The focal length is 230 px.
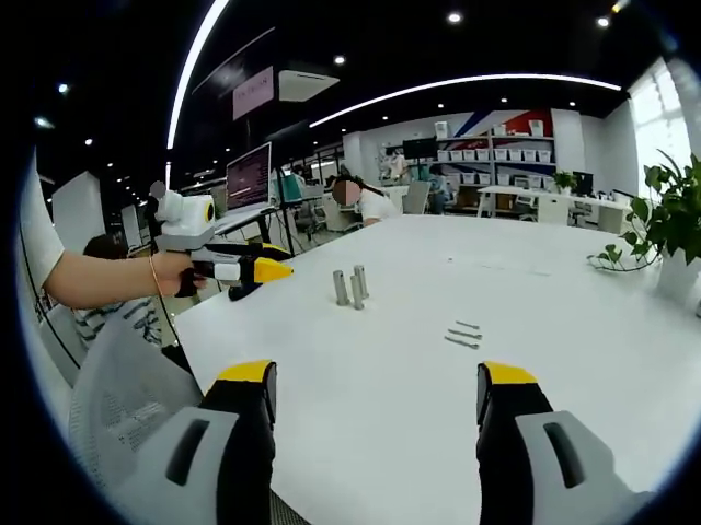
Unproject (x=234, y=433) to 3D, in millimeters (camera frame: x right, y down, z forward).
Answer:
(-55, 72, 68)

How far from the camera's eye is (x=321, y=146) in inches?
239.56

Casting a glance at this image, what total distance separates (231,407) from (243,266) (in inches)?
7.87

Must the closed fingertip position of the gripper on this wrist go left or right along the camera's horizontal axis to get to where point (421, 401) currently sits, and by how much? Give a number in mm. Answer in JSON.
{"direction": "right", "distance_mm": 59}

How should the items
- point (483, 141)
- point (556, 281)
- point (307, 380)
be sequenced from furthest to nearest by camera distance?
1. point (483, 141)
2. point (556, 281)
3. point (307, 380)

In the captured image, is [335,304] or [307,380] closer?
[307,380]

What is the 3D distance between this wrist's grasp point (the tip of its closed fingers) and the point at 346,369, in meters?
0.17

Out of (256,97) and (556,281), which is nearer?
(556,281)

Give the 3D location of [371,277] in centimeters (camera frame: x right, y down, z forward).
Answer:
(2.1, 2.7, 54.0)

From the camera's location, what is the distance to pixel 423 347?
29.8cm

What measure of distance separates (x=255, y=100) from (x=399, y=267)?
28.14 inches

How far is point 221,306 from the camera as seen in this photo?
1.574 feet

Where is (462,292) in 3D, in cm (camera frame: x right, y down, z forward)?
(19.2, 5.2, 41.4)

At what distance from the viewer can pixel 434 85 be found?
3049 millimetres

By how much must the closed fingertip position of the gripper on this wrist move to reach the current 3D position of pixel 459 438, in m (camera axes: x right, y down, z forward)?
(0.088, 0.103, 0.034)

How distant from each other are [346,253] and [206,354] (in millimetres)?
514

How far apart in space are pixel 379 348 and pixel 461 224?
0.78m

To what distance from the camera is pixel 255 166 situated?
766 millimetres

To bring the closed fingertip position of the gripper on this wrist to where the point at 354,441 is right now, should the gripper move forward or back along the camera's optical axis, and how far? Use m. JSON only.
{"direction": "forward", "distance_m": 0.051}

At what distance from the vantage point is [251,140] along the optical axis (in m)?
0.82

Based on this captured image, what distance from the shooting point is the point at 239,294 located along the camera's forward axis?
0.51 meters

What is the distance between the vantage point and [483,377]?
0.11m

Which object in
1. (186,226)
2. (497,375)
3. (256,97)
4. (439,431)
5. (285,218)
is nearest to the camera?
(497,375)

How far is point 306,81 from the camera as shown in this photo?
7.807ft

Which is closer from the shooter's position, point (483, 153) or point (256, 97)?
point (256, 97)

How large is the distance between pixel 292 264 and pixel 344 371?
49.2 cm

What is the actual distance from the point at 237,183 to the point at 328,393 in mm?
927
